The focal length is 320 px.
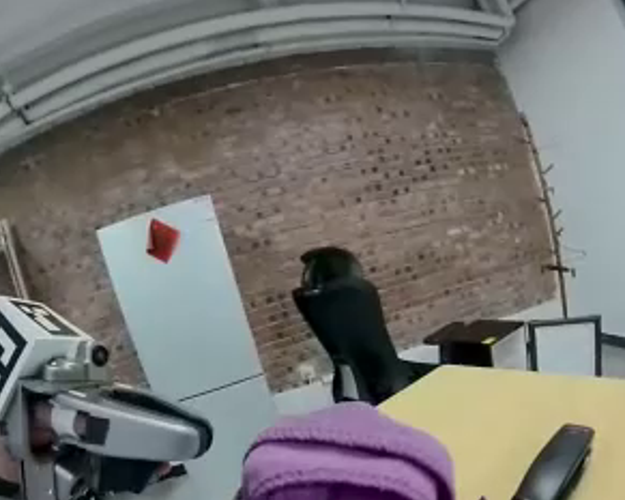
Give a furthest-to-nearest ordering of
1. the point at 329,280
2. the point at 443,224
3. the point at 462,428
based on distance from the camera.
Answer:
the point at 443,224 > the point at 329,280 > the point at 462,428

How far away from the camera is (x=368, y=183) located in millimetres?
2174

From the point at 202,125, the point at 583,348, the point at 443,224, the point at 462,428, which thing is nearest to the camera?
the point at 462,428

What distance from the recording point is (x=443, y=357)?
4.161 feet

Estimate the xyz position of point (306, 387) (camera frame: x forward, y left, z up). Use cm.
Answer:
(192.0, 3.1, -85.8)

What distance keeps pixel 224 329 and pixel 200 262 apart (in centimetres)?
29.9

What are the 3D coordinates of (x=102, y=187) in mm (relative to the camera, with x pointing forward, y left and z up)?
(1813, 1250, 445)

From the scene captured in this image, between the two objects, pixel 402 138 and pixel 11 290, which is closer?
pixel 11 290

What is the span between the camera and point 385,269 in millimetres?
2136

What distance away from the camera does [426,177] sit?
89.39 inches

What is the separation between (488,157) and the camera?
7.906 feet

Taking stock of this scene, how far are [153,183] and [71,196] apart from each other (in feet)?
1.726

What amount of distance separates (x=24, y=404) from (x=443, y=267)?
2.352 m

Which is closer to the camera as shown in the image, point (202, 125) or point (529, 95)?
point (202, 125)

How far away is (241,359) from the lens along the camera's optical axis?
1.318m

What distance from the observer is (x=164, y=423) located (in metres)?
0.165

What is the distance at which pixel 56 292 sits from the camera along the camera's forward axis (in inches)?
65.80

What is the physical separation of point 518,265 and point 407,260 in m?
0.992

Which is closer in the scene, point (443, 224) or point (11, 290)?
point (11, 290)

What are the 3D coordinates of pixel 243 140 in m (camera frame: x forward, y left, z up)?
(2.035, 0.408, 0.685)

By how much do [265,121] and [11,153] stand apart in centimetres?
166.3

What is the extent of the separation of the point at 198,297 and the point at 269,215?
2.764 ft

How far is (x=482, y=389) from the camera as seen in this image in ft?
2.092
